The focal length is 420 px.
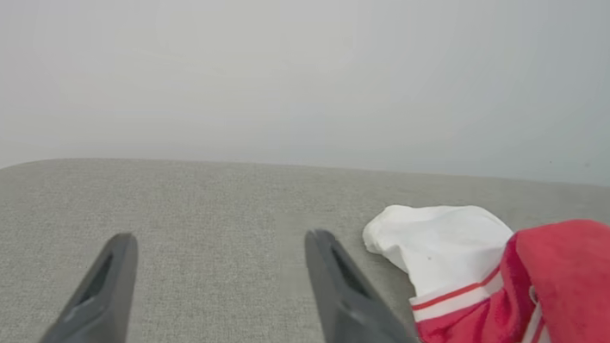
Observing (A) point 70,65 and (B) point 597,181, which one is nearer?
(A) point 70,65

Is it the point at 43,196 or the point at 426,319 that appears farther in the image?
the point at 43,196

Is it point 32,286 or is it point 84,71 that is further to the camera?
point 84,71

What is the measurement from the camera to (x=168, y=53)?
1.833 ft

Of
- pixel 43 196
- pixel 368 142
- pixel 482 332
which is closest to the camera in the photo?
pixel 482 332

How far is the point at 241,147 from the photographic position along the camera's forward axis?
2.140 ft

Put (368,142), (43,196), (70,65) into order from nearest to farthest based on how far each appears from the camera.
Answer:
(43,196)
(70,65)
(368,142)

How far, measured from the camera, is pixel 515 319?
288mm

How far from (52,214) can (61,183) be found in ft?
0.200

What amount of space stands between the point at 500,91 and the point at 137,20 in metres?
0.534

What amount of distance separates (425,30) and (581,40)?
0.768ft

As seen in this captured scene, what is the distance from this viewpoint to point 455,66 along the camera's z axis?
65.4 cm

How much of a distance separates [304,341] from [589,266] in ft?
0.576

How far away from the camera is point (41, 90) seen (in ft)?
1.795

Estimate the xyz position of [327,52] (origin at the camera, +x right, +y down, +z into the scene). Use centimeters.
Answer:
(3.0, -16.5, 60.4)

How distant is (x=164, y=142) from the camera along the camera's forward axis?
0.624m

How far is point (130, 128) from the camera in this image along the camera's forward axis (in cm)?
60.2

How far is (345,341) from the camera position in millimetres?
81

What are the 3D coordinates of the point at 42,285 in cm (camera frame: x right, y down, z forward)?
(-20.3, 9.0, 29.6)

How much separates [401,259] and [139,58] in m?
0.429

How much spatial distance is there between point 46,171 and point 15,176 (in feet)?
0.119

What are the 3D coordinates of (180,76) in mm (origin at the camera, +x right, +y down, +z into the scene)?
(-174, -135, 578)

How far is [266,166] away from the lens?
0.494m
